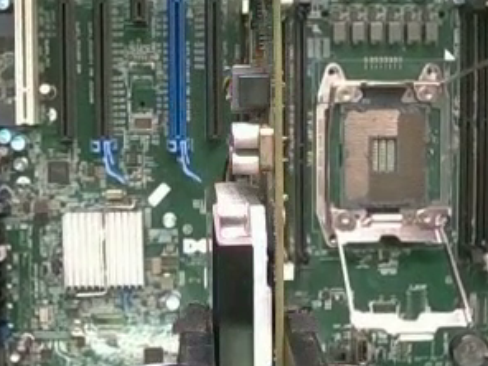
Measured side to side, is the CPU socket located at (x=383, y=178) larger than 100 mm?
No

